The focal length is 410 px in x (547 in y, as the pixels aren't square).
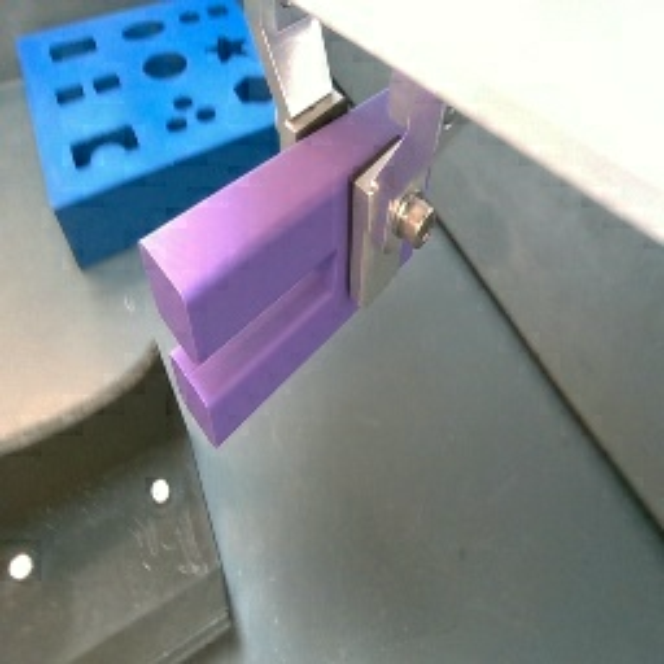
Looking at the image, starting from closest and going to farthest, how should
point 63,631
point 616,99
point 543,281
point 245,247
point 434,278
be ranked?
point 616,99 < point 245,247 < point 63,631 < point 543,281 < point 434,278

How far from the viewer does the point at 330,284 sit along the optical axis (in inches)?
4.91

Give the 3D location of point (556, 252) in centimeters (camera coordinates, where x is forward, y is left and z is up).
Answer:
(30.2, -17.4, 4.5)

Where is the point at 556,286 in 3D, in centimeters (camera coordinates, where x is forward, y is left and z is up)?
(30.0, -17.3, 2.5)

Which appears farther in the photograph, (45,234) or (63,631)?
(45,234)

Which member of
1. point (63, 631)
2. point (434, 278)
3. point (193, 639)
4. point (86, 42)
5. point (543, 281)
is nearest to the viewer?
point (193, 639)

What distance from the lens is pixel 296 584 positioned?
232 mm

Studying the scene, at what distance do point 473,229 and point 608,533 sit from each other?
195 mm

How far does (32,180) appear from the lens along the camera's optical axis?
386 millimetres

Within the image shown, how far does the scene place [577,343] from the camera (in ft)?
0.941

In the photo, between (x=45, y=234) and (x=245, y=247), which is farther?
(x=45, y=234)

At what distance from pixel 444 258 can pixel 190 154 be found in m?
0.227

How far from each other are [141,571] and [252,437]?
87mm

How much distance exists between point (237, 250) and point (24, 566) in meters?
0.220

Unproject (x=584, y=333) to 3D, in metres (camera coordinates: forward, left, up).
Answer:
(0.284, -0.184, -0.001)

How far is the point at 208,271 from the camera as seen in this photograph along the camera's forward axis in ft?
0.291

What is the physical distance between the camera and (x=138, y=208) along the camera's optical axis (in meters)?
0.333

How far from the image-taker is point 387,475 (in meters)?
0.264

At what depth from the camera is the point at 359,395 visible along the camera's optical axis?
0.291 metres

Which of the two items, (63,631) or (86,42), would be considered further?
(86,42)

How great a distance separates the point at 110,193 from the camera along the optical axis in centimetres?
31.3

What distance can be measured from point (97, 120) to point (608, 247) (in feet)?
1.354

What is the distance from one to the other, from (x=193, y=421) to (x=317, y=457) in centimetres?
8.7
